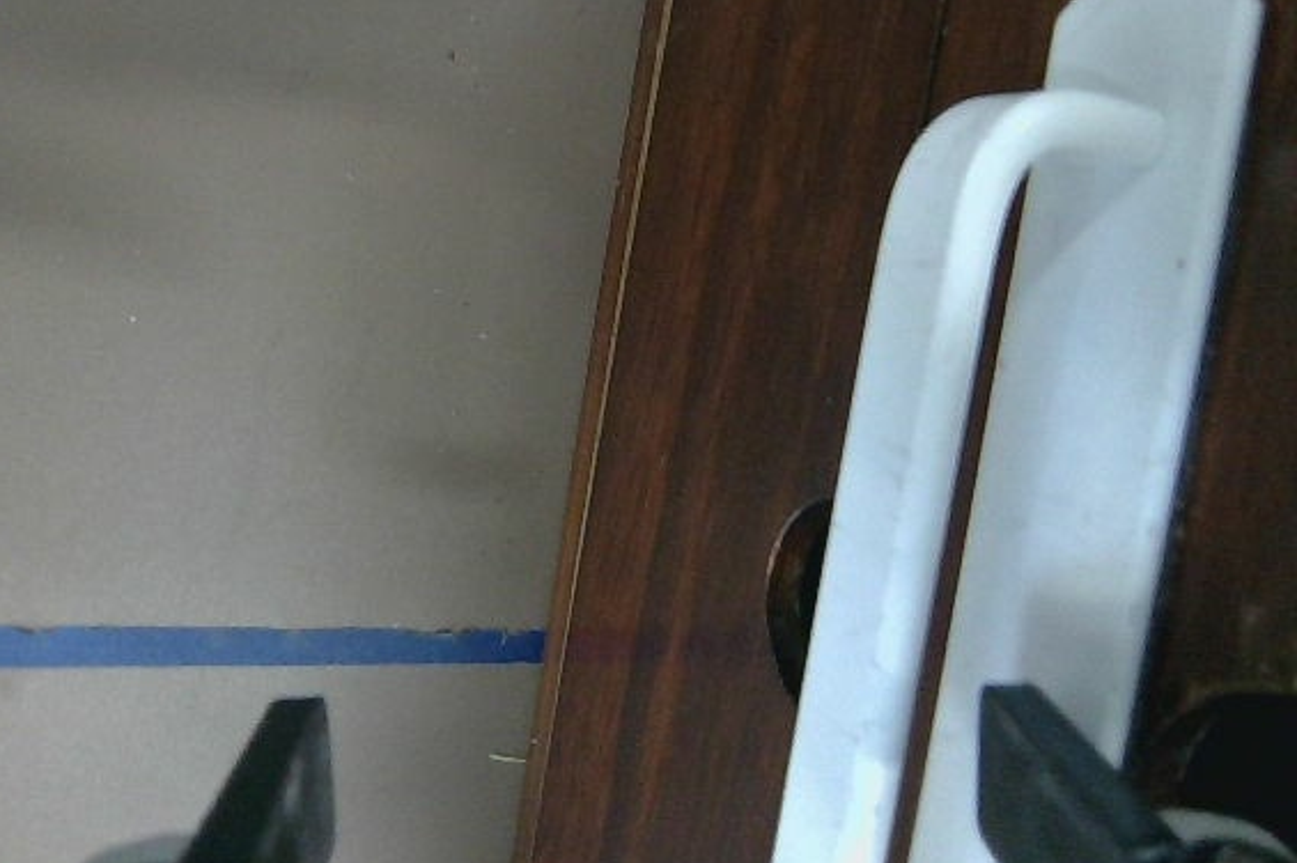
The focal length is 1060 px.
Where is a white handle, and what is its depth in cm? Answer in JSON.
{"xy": [1125, 141], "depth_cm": 12.9}
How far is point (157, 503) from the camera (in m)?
0.250
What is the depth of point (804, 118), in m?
0.212
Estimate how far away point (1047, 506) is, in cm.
13.8
